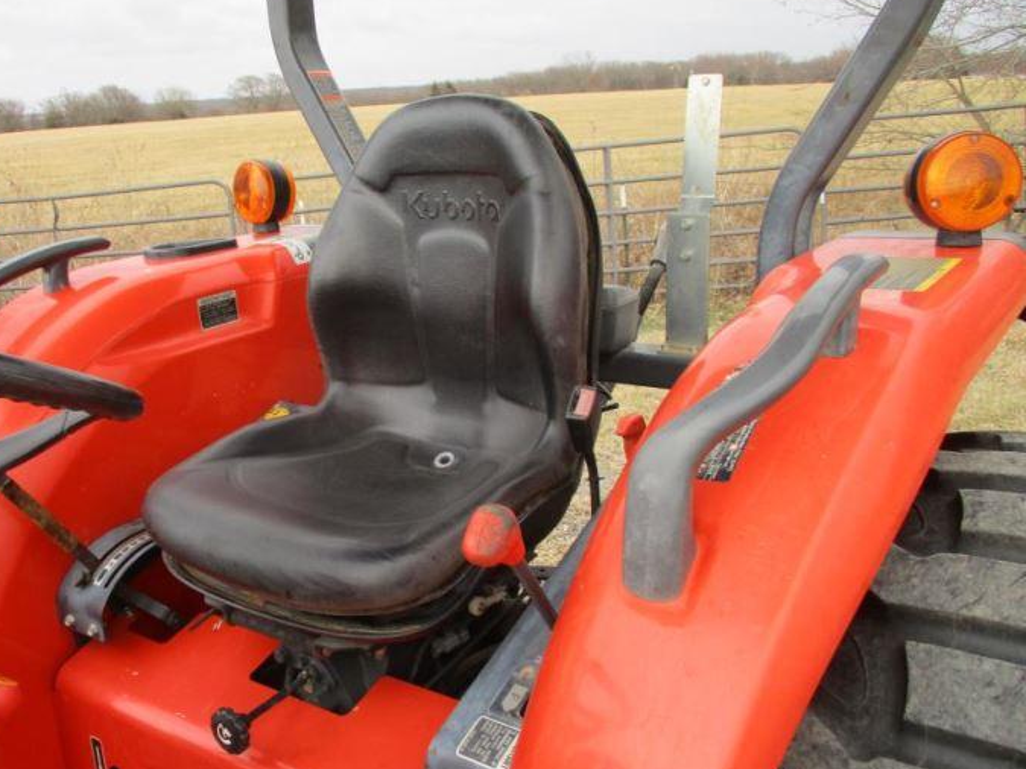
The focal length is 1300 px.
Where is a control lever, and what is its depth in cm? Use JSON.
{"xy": [503, 552], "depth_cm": 130.1}
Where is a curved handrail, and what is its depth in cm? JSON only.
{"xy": [718, 418], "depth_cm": 114.7}
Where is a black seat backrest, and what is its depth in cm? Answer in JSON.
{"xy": [458, 260], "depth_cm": 199.7}
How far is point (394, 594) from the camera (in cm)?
155.9
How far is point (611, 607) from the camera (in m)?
1.28
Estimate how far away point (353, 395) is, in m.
2.13
